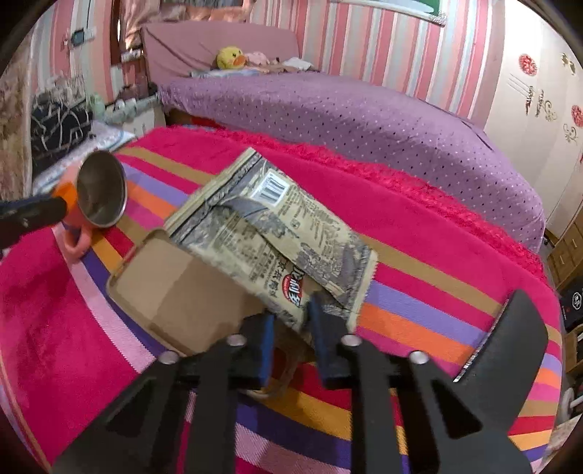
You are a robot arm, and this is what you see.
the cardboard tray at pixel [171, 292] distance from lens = 13.6cm
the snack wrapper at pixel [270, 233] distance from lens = 10.9cm
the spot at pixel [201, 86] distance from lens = 91.8cm
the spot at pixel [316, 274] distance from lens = 11.7cm
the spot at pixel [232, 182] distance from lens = 10.8cm
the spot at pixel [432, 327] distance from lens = 12.7cm
